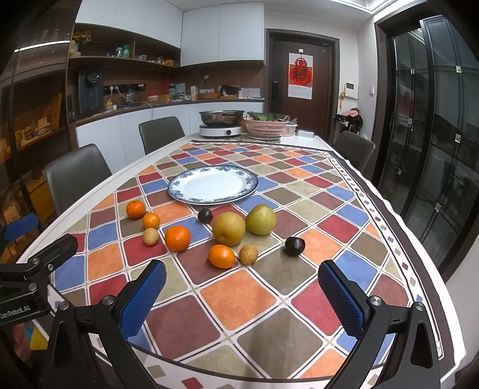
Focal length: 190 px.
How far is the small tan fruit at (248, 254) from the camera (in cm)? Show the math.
Real size ~ 2.8 cm
Opposite edges: (243, 264), (253, 245)
Size in pixels = sqrt((253 - 243)**2 + (264 - 245)**2) = 21 px
Distance = focal length * real size / size in pixels = 190 * 2.8 / 21 = 25.3 cm
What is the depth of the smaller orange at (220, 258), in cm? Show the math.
Real size ~ 3.0 cm
Opposite edges: (218, 267), (225, 245)
Size in pixels = sqrt((225 - 218)**2 + (267 - 245)**2) = 23 px
Distance = focal length * real size / size in pixels = 190 * 3.0 / 23 = 24.8 cm
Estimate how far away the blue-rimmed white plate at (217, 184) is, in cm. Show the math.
Real size ~ 21.4 cm
Opposite edges: (168, 190), (257, 179)
Size in pixels = sqrt((257 - 168)**2 + (190 - 179)**2) = 90 px
Distance = focal length * real size / size in pixels = 190 * 21.4 / 90 = 45.2 cm
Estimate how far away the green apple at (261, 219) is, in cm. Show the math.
Real size ~ 4.6 cm
Opposite edges: (252, 232), (270, 208)
Size in pixels = sqrt((270 - 252)**2 + (232 - 208)**2) = 30 px
Distance = focal length * real size / size in pixels = 190 * 4.6 / 30 = 29.1 cm
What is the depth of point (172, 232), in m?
0.247
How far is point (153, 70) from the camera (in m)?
1.570
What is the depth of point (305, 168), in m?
0.575
